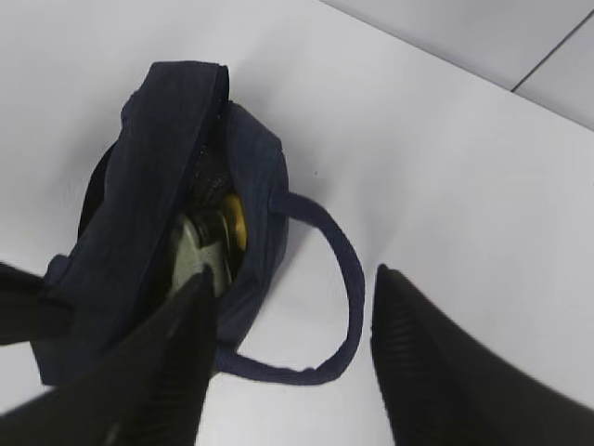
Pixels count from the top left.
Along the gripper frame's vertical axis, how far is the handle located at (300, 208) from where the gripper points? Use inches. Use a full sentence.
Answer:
In the gripper's own frame, the vertical correction needed to align with the handle located at (300, 208) is 1.5 inches down.
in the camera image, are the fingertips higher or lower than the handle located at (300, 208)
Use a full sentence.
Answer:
In the camera image, the fingertips appear lower than the handle located at (300, 208).
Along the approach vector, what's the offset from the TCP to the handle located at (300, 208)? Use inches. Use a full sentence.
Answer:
Ignoring sideways offset, the handle located at (300, 208) is ahead of the fingertips along the approach axis by 5.7 inches.
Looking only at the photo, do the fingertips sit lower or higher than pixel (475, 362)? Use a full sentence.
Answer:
In the photo, the fingertips appear higher than pixel (475, 362).
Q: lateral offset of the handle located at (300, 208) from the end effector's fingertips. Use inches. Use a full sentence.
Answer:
Measured sideways from the fingers, the position of the handle located at (300, 208) is 0.2 inches to the right.
